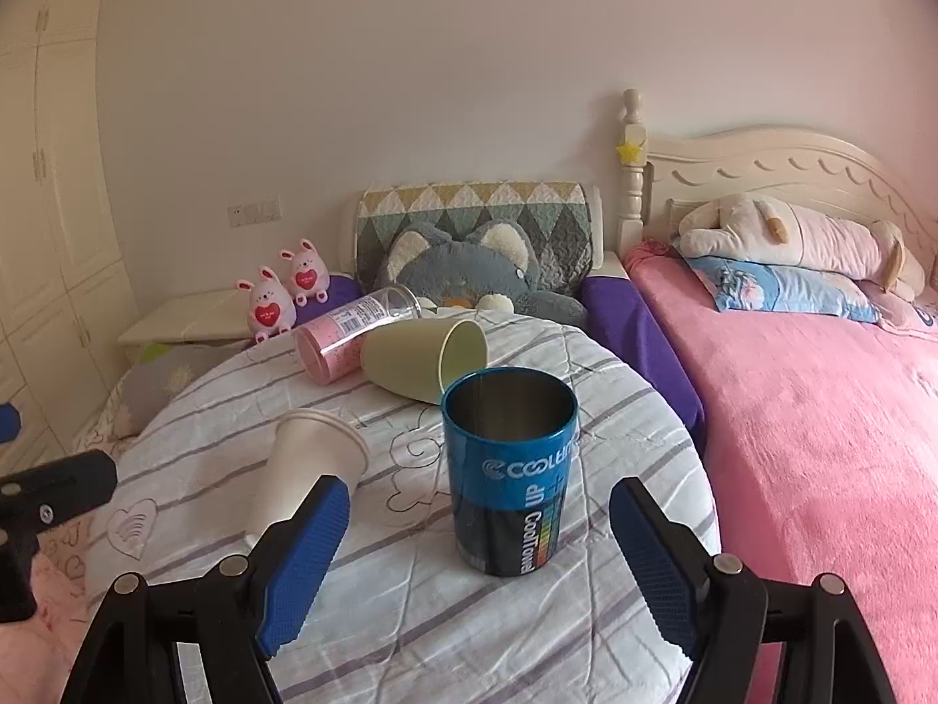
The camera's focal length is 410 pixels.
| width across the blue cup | 61 mm |
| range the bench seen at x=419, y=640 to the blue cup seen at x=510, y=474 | 114 mm |
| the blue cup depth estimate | 179 mm |
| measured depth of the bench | 193 mm |
